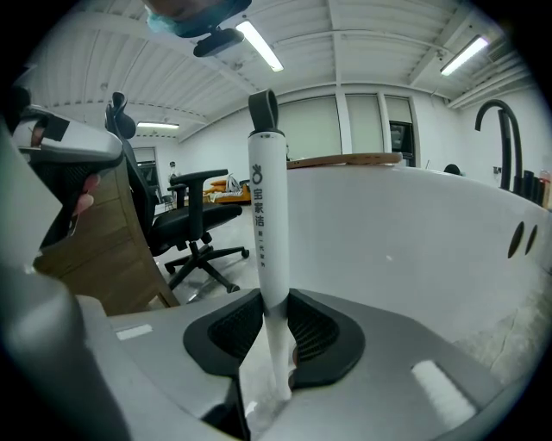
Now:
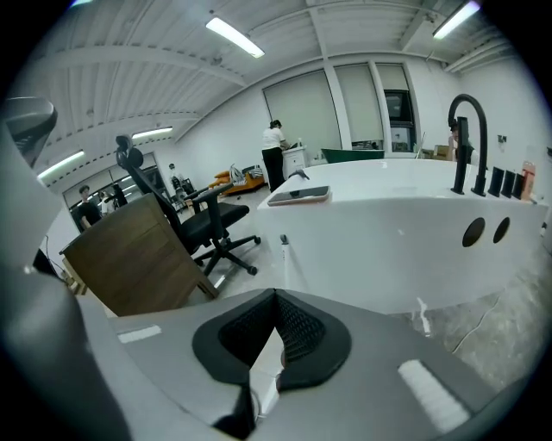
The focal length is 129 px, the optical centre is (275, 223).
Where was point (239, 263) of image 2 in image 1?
[218, 278]
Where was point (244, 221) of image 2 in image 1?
[232, 229]
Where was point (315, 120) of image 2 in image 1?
[320, 142]
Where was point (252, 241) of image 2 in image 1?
[238, 253]
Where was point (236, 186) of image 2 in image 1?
[231, 196]
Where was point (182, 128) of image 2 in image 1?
[188, 130]
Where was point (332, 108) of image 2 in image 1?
[338, 134]
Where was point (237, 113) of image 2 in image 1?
[245, 124]
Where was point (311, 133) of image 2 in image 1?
[315, 155]
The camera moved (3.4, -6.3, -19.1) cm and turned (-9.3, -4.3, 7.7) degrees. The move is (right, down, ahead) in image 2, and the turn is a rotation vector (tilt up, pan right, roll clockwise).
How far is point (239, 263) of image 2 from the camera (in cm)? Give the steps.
In image 1: (218, 278)
Lens distortion: too large to triangulate
Depth by eye ≈ 89.4 cm
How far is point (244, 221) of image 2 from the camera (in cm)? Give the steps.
In image 1: (232, 229)
Lens distortion: small
With the camera's turn undone = (232, 229) rotated by (9.3, 4.3, -7.7) degrees = (242, 213)
Parallax in y = 213 - 221 = -8 px, too small to triangulate
Depth by eye ≈ 175.1 cm
